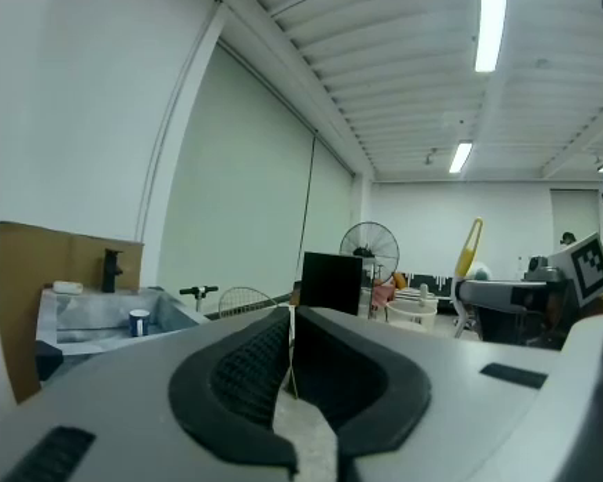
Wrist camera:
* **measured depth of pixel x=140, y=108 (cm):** 69.9
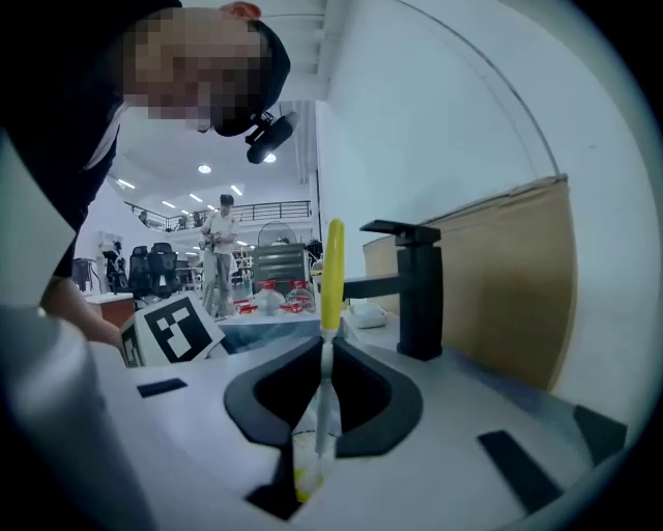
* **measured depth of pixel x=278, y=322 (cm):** 36.6
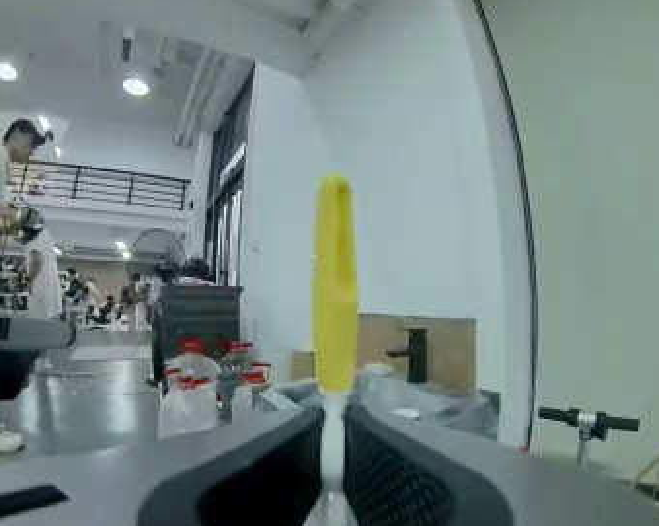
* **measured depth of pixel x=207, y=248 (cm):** 547.3
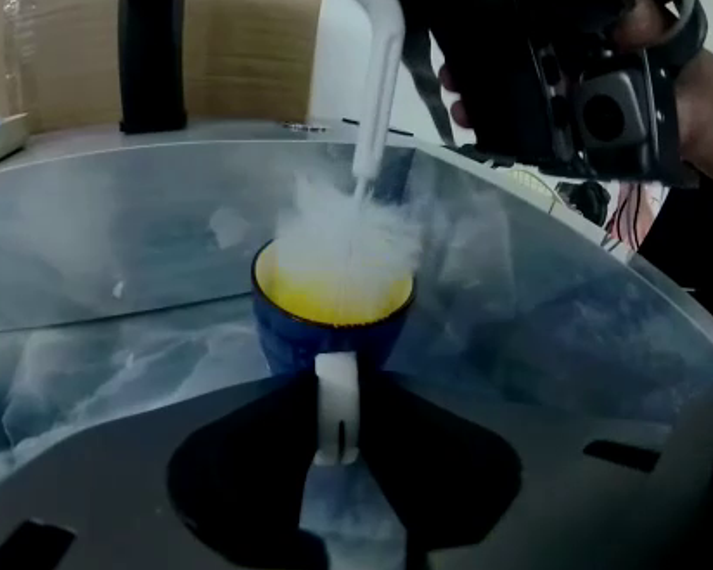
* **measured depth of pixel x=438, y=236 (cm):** 20.9
